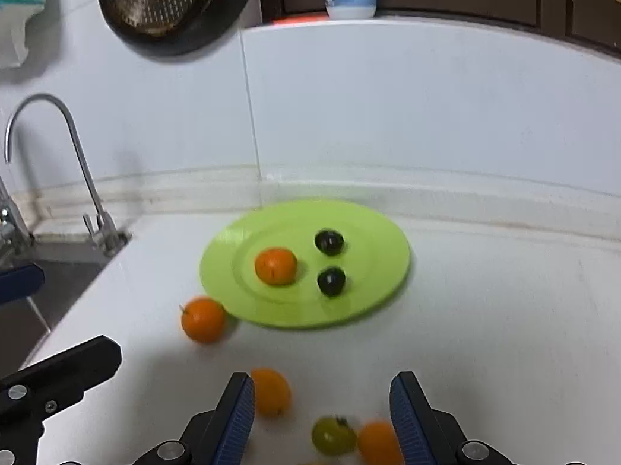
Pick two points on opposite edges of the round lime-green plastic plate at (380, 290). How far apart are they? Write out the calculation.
Physical size ≈ 21.7 cm
Opposite edges: (198, 272), (412, 256)
Apparent size = √((412 - 198)² + (272 - 256)²) = 215 px
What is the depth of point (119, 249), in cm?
45.1
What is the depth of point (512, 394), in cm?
24.9
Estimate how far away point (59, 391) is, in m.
0.100
